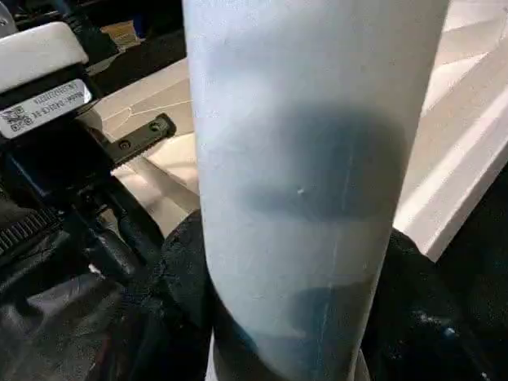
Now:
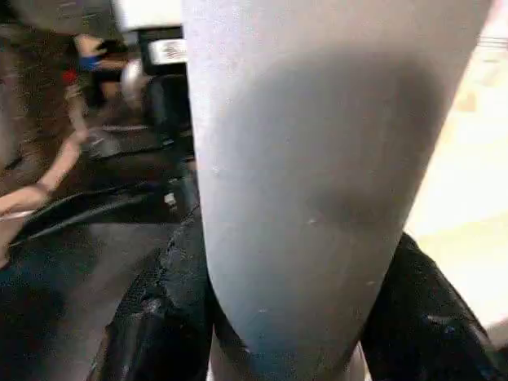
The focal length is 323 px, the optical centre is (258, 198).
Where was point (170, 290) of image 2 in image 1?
on the gripper
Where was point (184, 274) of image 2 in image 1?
on the gripper
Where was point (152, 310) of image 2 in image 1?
on the gripper
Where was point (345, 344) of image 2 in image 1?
on the gripper
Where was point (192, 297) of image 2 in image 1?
on the gripper
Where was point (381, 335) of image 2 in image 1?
on the gripper
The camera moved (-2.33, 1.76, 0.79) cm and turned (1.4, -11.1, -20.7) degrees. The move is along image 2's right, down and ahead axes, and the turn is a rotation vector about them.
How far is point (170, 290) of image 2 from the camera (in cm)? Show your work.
Match in image 1: it moves with the camera, so can't triangulate
Estimated depth: about 6.3 cm
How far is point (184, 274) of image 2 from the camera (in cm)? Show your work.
Match in image 1: it moves with the camera, so can't triangulate
Estimated depth: about 6.7 cm
